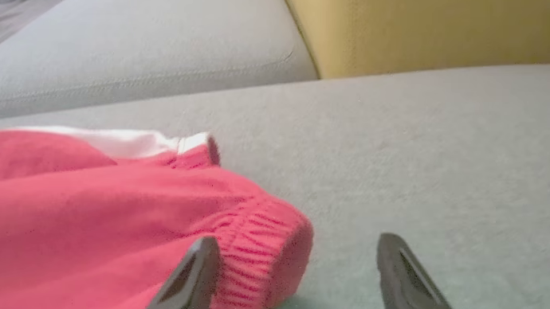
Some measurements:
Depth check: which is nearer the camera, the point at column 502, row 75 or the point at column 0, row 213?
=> point at column 0, row 213
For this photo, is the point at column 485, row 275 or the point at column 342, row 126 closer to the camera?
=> point at column 485, row 275
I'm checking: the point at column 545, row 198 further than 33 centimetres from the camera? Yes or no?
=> no
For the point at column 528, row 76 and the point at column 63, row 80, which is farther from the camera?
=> point at column 63, row 80
